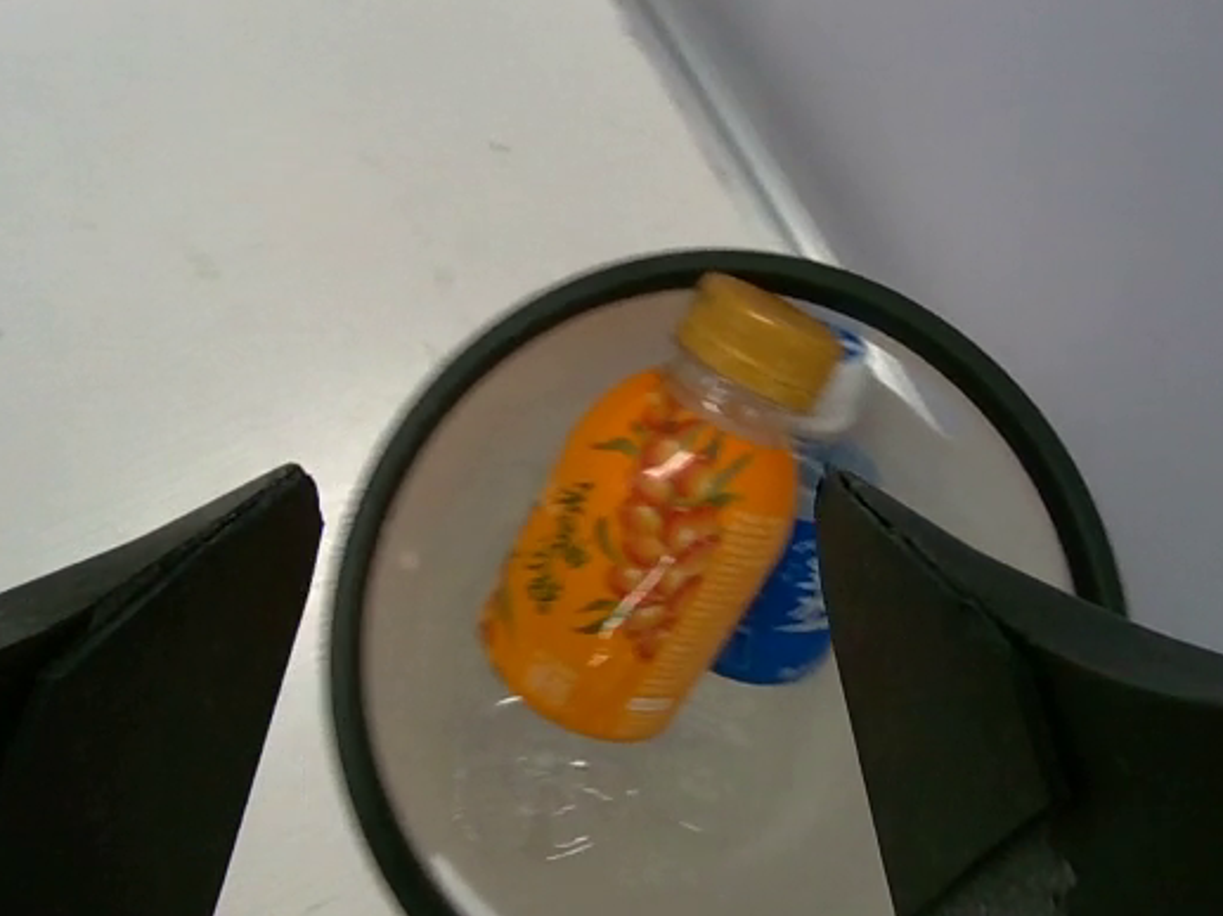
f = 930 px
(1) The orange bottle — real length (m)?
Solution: 0.116 m
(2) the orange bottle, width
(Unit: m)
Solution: 0.058 m
